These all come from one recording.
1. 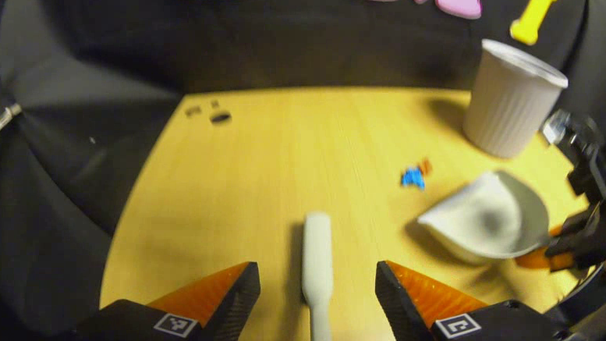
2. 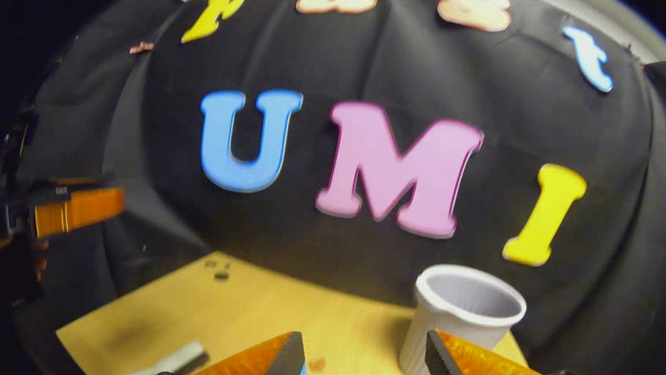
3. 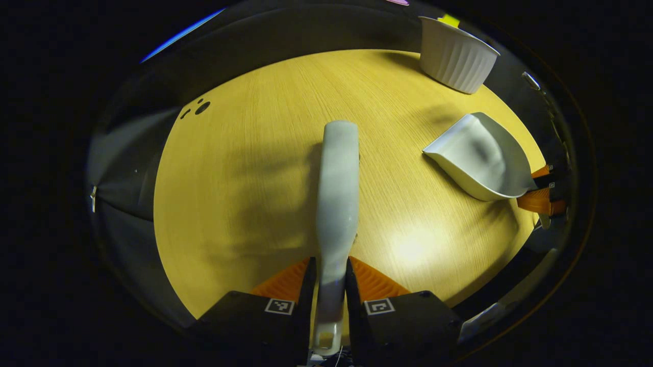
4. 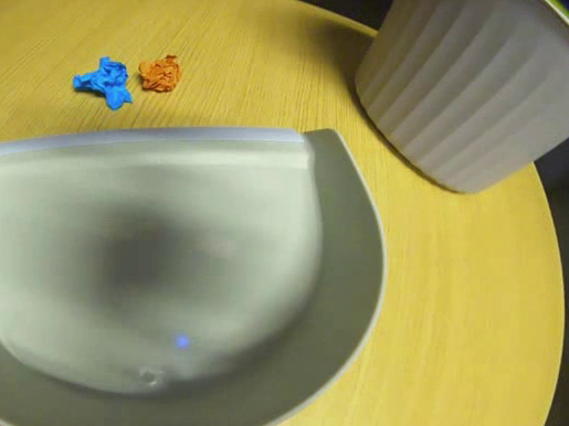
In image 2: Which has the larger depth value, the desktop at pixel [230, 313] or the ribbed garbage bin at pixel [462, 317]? When the desktop at pixel [230, 313] and the ribbed garbage bin at pixel [462, 317] are compared by camera distance, the farther is the desktop.
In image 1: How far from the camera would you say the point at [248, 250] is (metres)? Along the camera's viewing axis, the point at [248, 250] is 0.334 metres out.
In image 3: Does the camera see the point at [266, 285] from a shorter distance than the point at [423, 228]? Yes
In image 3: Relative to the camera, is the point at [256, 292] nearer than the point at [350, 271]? Yes
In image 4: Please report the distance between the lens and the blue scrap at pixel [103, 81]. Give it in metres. By my estimate, the blue scrap at pixel [103, 81] is 0.224 metres from the camera.
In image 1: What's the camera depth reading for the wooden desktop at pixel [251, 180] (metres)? The camera is separated from the wooden desktop at pixel [251, 180] by 0.423 metres.
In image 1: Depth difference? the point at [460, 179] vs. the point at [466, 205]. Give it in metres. The depth of the point at [460, 179] exceeds that of the point at [466, 205] by 0.064 metres.
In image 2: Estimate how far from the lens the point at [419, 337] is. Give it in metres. The depth of the point at [419, 337] is 0.371 metres.
